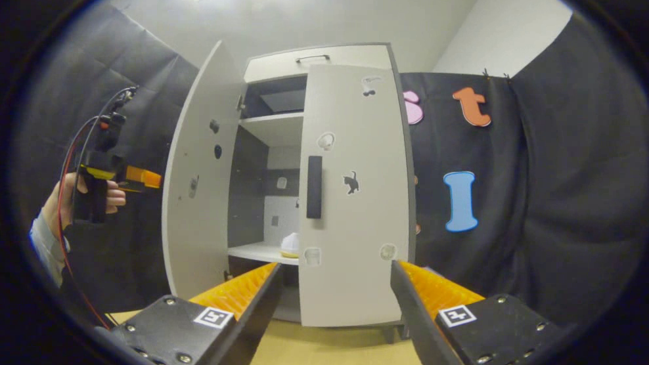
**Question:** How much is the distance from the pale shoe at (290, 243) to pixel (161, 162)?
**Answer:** distance from the pale shoe at (290, 243) to pixel (161, 162) is roughly 73.6 centimetres

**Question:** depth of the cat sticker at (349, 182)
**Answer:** The range from the camera to the cat sticker at (349, 182) is 44.6 centimetres.

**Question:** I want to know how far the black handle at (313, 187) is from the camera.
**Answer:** The distance between the camera and the black handle at (313, 187) comes out to 42.1 centimetres.

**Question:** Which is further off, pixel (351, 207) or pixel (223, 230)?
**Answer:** Of pixel (351, 207) and pixel (223, 230), the more distant from the viewpoint is pixel (223, 230).

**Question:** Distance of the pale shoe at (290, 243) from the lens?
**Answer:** By my estimate, the pale shoe at (290, 243) is 51.5 centimetres from the camera.

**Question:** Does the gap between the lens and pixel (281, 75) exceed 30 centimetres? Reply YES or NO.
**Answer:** YES.

